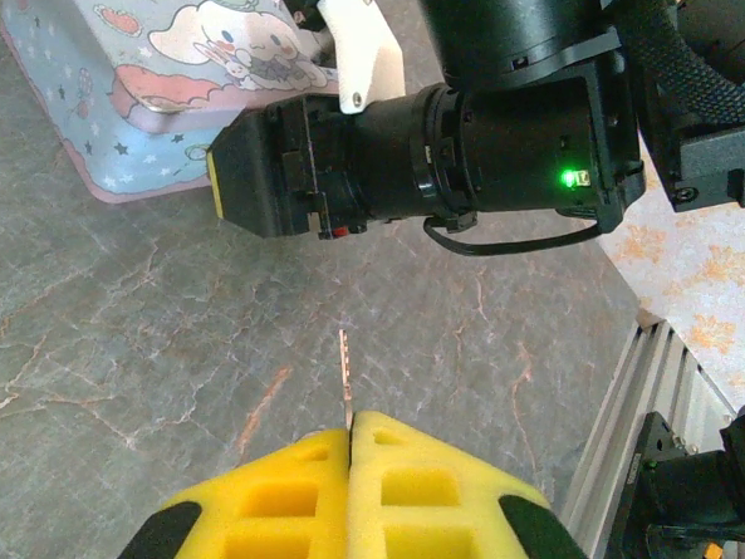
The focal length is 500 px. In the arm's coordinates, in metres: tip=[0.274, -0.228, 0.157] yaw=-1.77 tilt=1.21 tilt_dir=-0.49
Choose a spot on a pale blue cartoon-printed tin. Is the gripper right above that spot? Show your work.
Pale blue cartoon-printed tin: pixel (142, 53)
Where the gripper would land: (121, 538)
Gap right in the picture ≈ -0.061 m, ignoring height (the point only appears right of the landing spot because of the viewpoint)
Gap up in the picture ≈ 0.168 m
Picture right, in the arm's axes = (cos(yaw), sin(yaw)) = (cos(-1.77), sin(-1.77)) = (-0.198, -0.980)
Picture up, in the arm's axes = (-sin(yaw), cos(yaw)) = (0.980, -0.198)
Move = gap right × picture right + gap up × picture up = -0.061 × (-0.198, -0.980) + 0.168 × (0.980, -0.198) = (0.177, 0.027) m
Goal = tip + move = (0.274, -0.228) + (0.177, 0.027) = (0.451, -0.201) m
Distance to move = √(0.177² + 0.027²) = 0.179 m
Lined up (within 0.02 m)? 0.179 ≥ 0.02, so no
